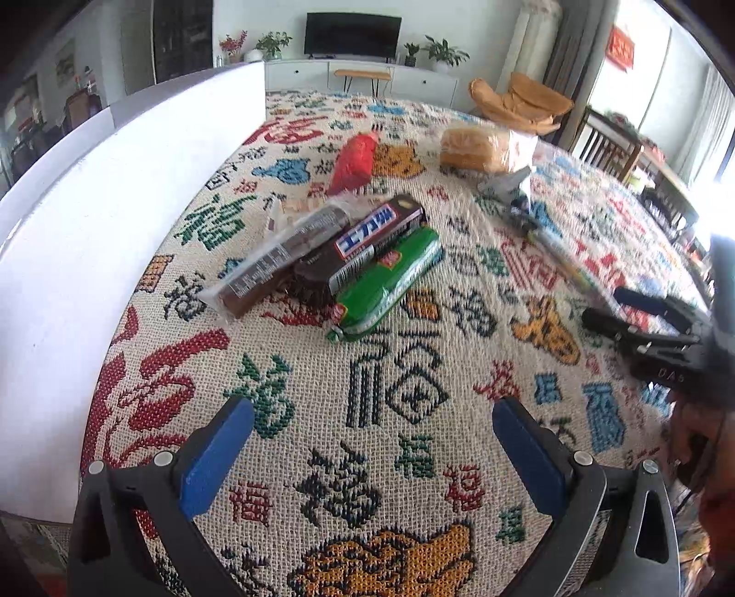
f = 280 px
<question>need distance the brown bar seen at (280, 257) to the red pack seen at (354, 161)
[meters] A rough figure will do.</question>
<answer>Around 0.12 meters.</answer>
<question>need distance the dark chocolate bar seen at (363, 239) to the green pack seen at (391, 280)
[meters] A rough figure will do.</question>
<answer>Around 0.03 meters.</answer>
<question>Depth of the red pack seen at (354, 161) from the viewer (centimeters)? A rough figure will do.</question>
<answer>Depth: 21 centimeters.</answer>
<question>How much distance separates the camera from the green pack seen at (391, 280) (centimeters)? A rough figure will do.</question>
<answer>15 centimeters or so.</answer>
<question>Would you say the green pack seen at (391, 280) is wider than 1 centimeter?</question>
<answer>Yes</answer>
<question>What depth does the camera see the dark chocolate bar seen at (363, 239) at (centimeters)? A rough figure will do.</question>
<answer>Looks like 16 centimeters.</answer>
